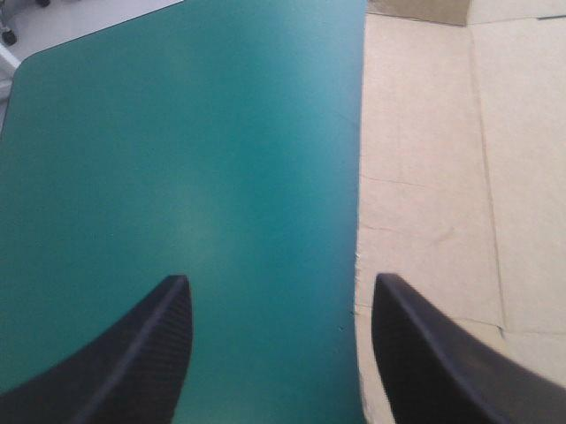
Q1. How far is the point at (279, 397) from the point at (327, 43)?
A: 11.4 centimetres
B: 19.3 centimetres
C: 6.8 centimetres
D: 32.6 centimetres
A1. D

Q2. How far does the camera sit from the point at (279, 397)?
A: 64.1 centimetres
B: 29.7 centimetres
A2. B

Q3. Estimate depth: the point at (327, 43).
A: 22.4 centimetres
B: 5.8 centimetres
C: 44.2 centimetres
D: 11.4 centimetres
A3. C

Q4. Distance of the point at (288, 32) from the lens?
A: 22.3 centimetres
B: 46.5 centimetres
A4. B

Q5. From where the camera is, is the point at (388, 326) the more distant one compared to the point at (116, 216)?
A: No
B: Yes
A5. A

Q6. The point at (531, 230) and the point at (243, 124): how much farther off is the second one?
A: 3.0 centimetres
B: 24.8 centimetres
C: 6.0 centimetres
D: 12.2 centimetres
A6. D

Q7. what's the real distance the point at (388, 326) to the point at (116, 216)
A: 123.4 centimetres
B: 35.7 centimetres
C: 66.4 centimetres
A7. B

